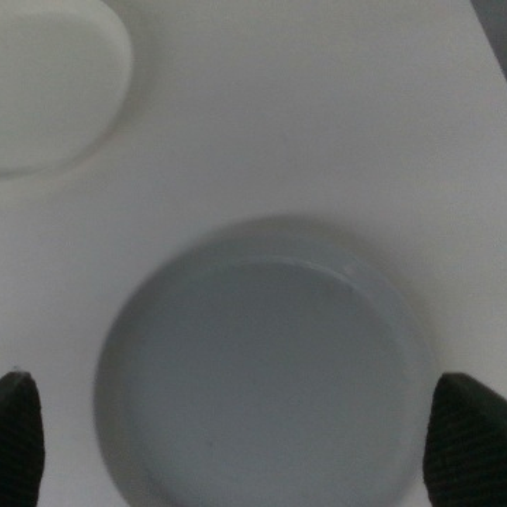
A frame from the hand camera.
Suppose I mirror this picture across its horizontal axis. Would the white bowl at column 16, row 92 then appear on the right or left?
Left

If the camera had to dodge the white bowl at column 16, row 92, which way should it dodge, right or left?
Right

